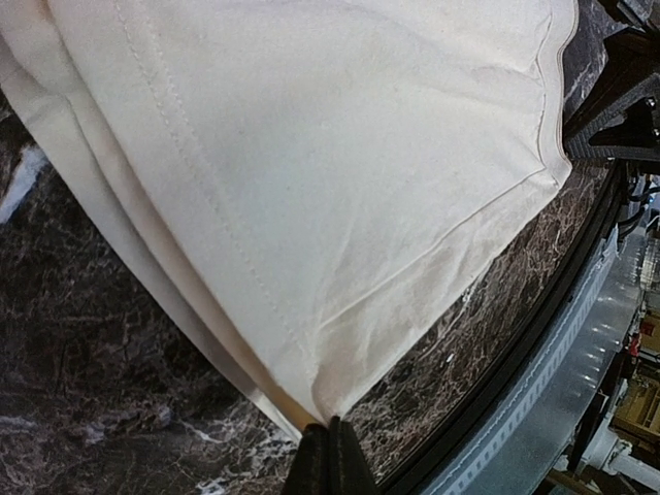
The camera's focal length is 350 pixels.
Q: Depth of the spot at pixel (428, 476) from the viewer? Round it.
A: Roughly 0.20 m.
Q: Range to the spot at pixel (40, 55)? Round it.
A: Roughly 0.06 m.
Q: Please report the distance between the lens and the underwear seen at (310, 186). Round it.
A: Roughly 0.11 m.
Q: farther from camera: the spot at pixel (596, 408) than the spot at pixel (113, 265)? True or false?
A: True.
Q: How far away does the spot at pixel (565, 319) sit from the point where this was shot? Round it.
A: Roughly 0.25 m.
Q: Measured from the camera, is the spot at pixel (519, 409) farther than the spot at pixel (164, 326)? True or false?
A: True.
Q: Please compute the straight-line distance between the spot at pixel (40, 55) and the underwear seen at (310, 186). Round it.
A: Roughly 0.09 m.
